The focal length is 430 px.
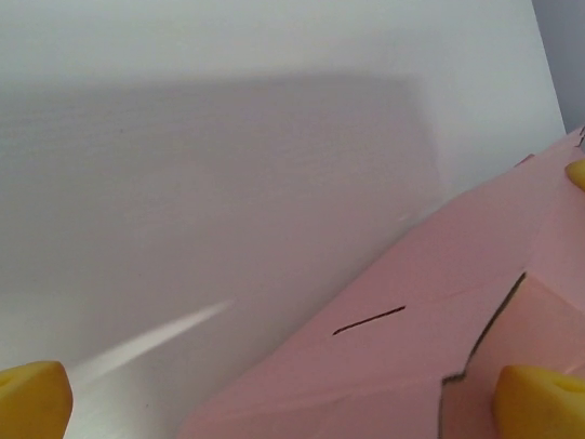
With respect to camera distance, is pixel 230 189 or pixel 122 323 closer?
pixel 122 323

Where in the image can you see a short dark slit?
(369, 320)

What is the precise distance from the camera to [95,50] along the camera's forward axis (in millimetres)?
175

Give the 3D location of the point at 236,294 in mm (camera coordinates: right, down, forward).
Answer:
(-27, 36, 201)

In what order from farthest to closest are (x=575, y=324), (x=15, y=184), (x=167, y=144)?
(x=167, y=144), (x=15, y=184), (x=575, y=324)

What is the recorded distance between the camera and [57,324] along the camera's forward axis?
5.83 inches

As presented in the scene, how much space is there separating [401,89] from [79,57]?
0.244 meters

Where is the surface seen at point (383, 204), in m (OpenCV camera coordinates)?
(0.063, -0.010, 0.295)

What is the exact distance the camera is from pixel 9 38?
0.154 m

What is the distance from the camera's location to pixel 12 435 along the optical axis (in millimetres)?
72

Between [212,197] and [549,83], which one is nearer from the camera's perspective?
[212,197]

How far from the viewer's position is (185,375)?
0.580 ft

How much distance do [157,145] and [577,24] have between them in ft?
2.125

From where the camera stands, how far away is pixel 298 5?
0.888 ft

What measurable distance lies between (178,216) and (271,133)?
0.077m

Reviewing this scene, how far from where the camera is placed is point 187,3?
212mm

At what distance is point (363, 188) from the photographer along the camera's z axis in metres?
0.283

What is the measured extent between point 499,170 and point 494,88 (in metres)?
0.097
